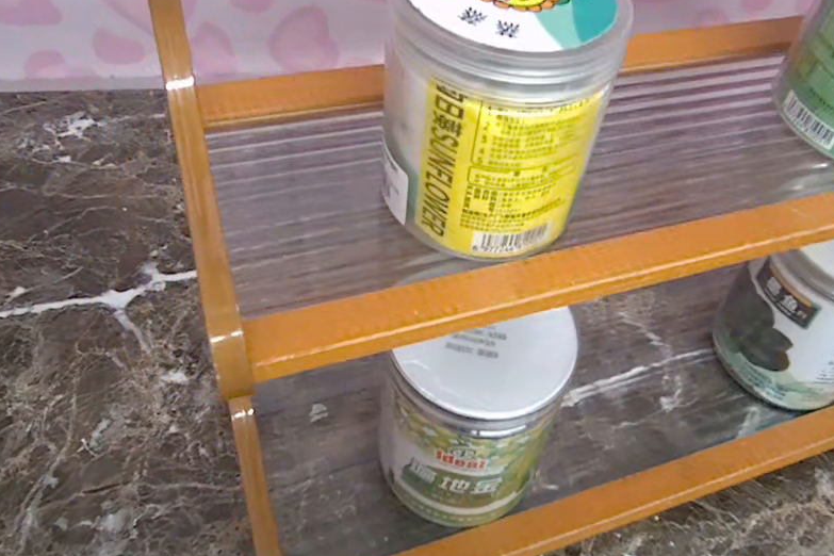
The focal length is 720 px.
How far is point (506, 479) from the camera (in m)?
0.324
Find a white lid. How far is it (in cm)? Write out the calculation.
Location: (494, 372)
Opposite edges: (416, 391), (577, 352)
Size in the image = √((577 − 416)² + (391 − 352)²) = 166 px
Real size ≈ 6.9 cm
Depth = focal length × real size ÷ size in the image = 720 × 6.9 ÷ 166 = 29.9 cm
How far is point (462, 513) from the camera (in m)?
0.340
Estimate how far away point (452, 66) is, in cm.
21.9
